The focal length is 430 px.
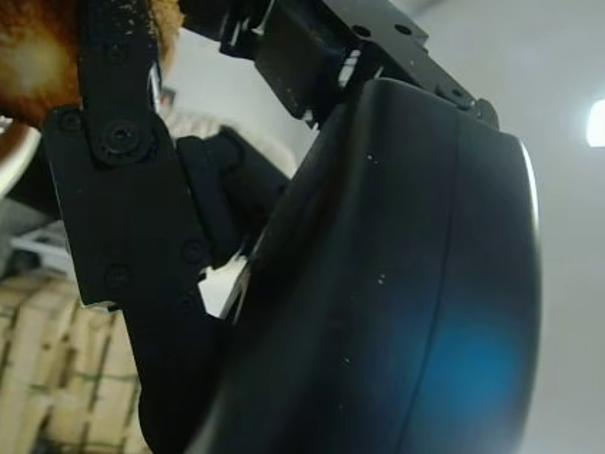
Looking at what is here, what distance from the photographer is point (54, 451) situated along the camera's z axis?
271.8 cm

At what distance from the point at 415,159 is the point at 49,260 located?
368.1cm

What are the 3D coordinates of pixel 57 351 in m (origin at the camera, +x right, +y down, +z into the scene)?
(-1.585, 0.821, 2.682)

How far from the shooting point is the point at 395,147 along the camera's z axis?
0.231ft

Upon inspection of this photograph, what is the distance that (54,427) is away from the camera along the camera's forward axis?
8.898 feet

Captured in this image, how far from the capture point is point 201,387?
0.070 metres

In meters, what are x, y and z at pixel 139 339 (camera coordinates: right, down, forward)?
(-0.027, 0.018, 0.069)

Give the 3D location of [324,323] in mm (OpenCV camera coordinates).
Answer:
(3, 12, 59)

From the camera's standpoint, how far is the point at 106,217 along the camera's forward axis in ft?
0.236

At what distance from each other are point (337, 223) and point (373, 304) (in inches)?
0.47

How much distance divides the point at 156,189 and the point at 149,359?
29 millimetres

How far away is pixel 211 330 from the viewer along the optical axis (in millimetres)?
73

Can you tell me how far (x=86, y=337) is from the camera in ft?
9.124

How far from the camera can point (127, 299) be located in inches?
2.75

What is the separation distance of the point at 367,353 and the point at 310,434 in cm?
1.2

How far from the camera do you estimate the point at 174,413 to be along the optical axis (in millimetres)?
69

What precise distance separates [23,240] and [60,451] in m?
1.442
